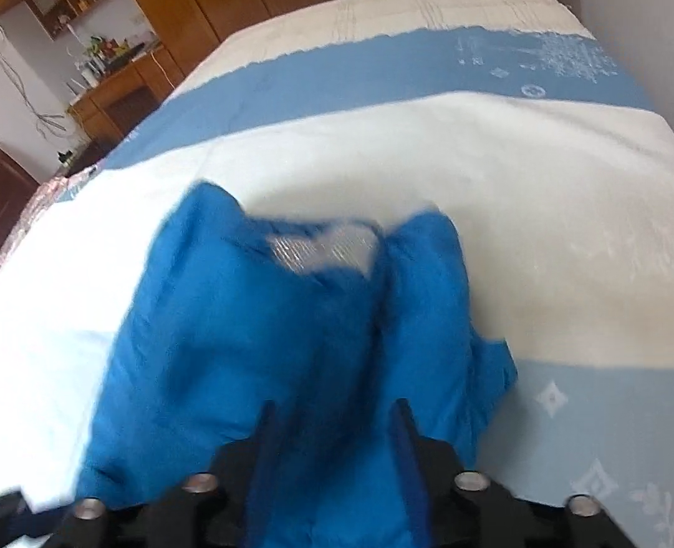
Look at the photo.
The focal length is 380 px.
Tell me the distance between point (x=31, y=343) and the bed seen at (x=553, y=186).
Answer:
around 70.2 cm
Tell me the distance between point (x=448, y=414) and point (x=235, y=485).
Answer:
around 11.2 cm
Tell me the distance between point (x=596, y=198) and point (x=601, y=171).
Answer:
around 3.7 cm
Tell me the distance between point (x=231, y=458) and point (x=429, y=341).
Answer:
around 11.4 cm
